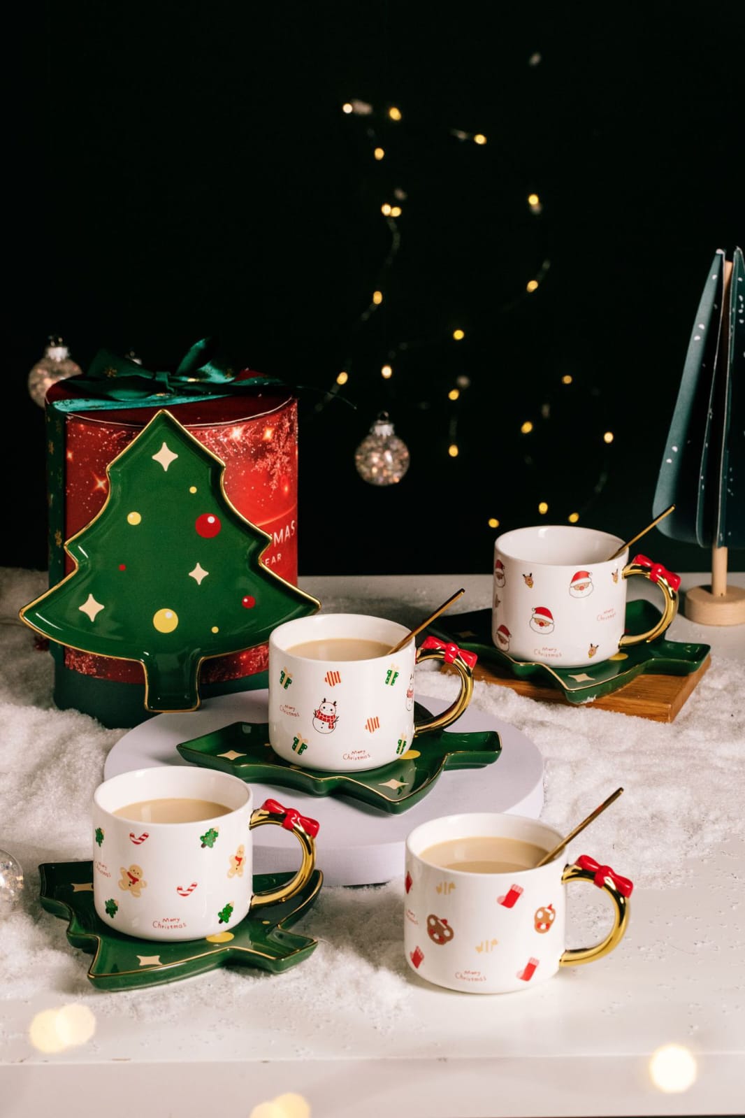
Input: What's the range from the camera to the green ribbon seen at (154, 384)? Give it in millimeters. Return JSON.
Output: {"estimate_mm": 1447}
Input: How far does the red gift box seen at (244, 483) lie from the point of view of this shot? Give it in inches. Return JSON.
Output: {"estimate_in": 55.8}
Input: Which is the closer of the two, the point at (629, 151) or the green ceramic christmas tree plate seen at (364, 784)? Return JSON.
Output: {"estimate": "green ceramic christmas tree plate seen at (364, 784)"}
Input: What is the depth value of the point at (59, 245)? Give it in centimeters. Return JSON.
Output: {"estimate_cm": 176.6}
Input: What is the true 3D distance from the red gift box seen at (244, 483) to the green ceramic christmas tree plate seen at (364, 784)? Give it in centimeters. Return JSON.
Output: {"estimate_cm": 24.3}
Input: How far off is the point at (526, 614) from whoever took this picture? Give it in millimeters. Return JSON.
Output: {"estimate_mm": 1473}
